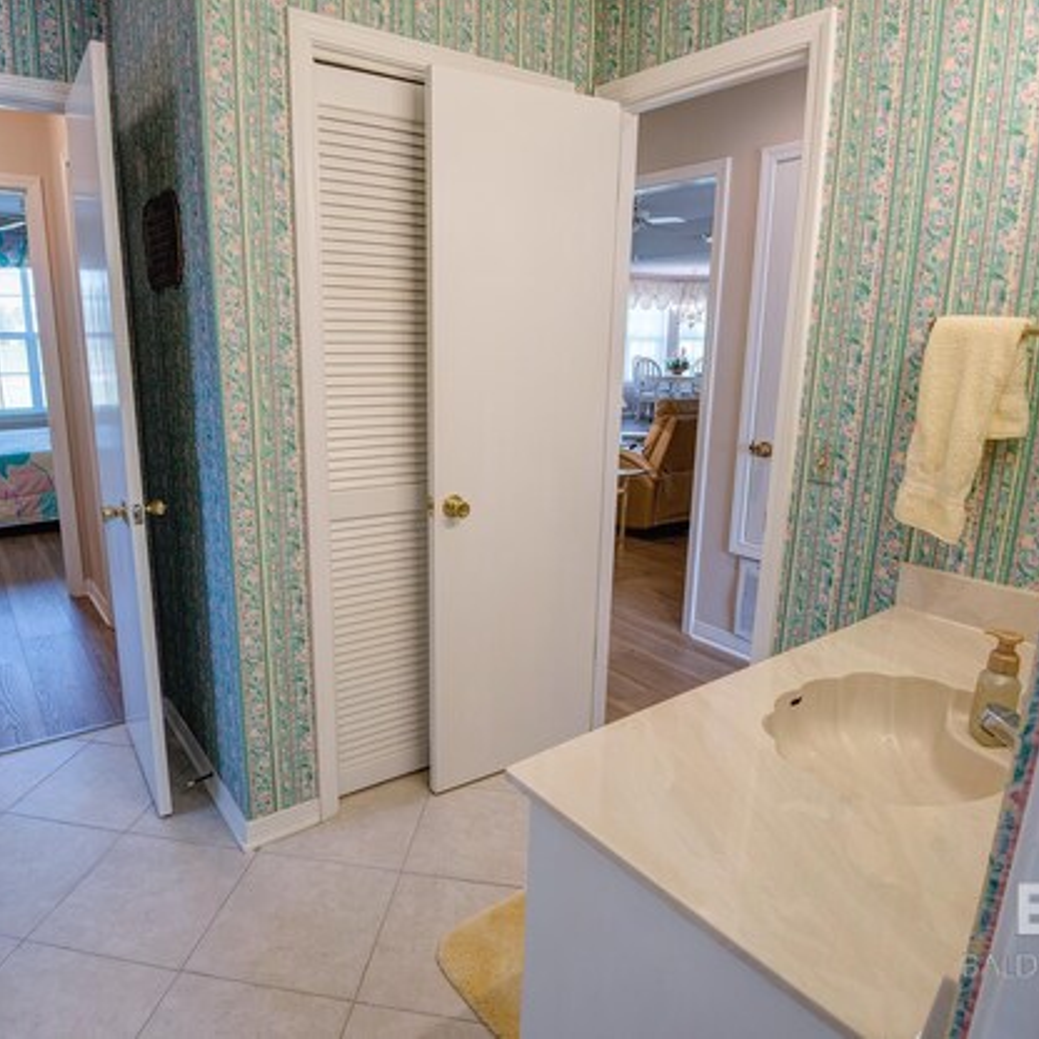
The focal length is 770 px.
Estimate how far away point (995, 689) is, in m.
1.22
